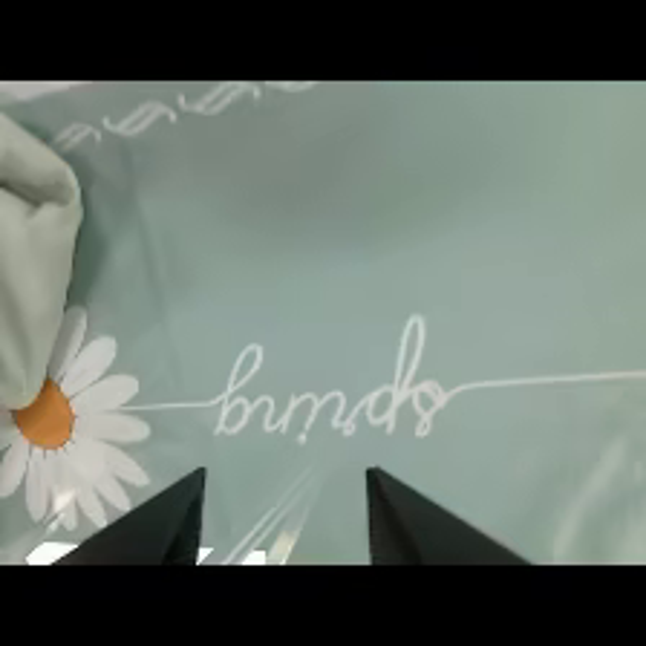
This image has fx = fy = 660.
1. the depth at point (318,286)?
From the lens, point (318,286) is about 257 mm away.
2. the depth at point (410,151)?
From the lens, point (410,151) is about 229 mm away.
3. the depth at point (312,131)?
From the lens, point (312,131) is about 241 mm away.
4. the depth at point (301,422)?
From the lens, point (301,422) is about 277 mm away.
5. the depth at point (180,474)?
From the lens, point (180,474) is about 311 mm away.
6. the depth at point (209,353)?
From the lens, point (209,353) is about 286 mm away.
